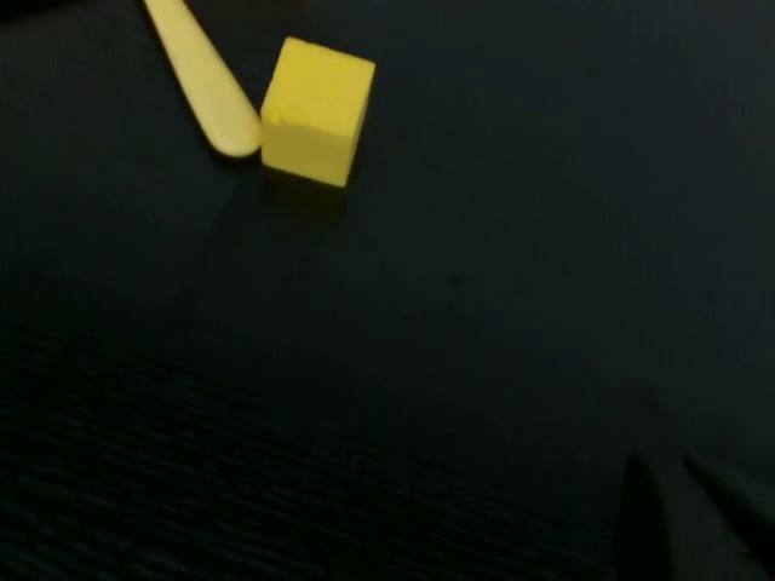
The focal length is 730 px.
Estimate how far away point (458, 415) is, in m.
0.275
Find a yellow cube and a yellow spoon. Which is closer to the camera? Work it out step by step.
Yellow cube: pixel (313, 109), depth: about 27.1 cm
Yellow spoon: pixel (230, 121), depth: about 29.8 cm
Compare the depths: 27.1 < 29.8
Closer: yellow cube
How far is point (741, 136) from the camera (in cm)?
34.4
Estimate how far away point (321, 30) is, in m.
0.330
